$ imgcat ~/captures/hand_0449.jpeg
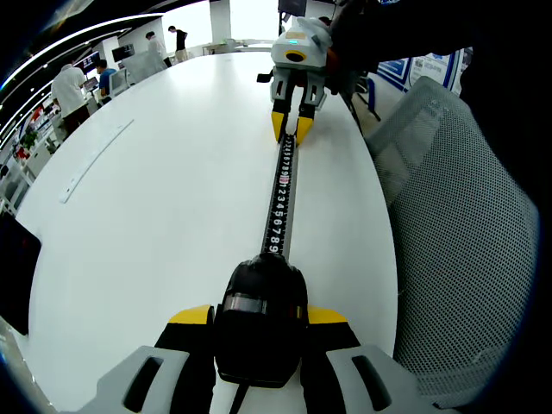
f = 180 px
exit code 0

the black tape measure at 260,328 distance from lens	7.1 centimetres
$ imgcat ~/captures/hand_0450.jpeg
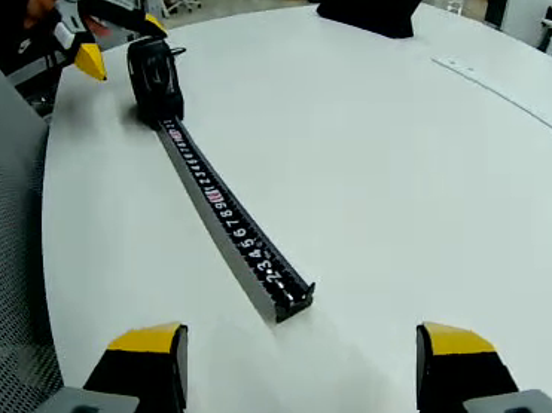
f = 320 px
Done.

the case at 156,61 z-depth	27.5 centimetres
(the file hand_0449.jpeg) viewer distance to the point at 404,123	21.9 centimetres
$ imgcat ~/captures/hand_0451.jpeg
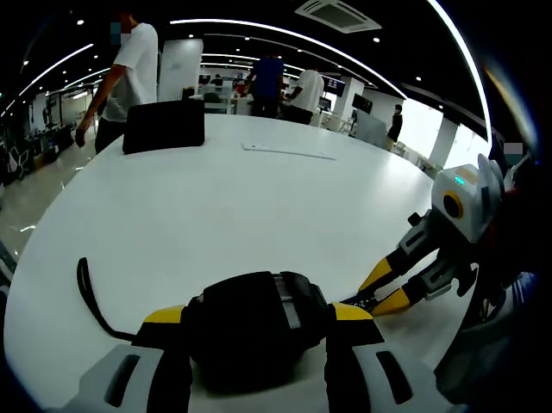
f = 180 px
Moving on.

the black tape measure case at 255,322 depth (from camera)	6.7 centimetres
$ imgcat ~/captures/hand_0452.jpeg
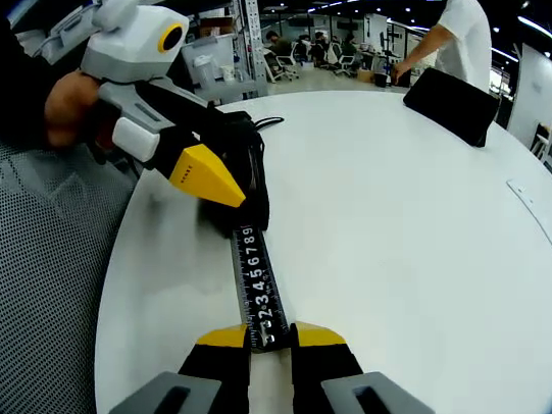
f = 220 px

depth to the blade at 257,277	13.1 centimetres
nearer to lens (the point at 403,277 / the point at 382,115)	the point at 403,277
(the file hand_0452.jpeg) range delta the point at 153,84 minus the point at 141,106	2.7 centimetres
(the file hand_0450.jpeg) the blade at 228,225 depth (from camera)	20.5 centimetres
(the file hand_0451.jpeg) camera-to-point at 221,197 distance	26.6 centimetres
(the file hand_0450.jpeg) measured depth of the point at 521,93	38.8 centimetres
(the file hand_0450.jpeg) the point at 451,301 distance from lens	17.2 centimetres
